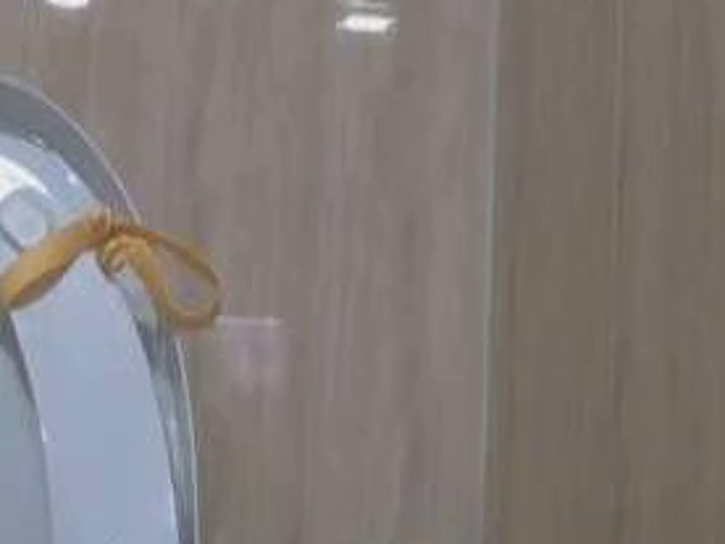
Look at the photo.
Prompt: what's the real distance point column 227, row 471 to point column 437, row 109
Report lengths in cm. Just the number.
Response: 28.3

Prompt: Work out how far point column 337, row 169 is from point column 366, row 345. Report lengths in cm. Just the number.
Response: 11.2

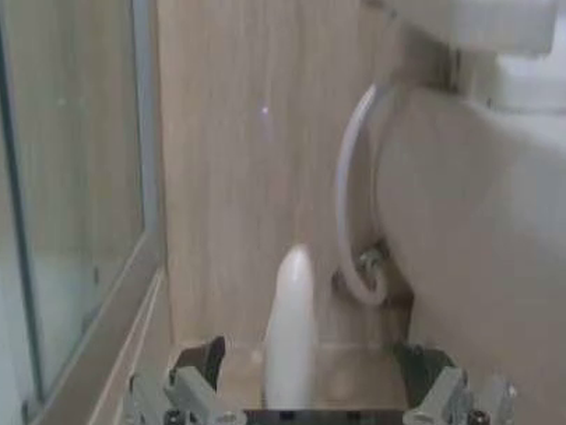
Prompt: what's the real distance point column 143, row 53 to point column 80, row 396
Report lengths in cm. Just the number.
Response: 31.3

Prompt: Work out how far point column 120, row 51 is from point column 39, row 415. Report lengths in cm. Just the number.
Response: 34.4

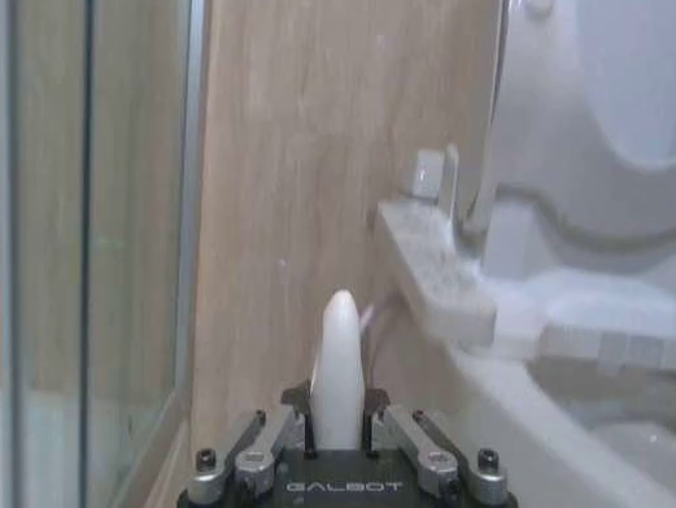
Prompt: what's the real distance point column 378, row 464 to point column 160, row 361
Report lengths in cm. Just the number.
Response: 50.7

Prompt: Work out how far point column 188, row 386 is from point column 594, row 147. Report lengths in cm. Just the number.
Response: 59.8

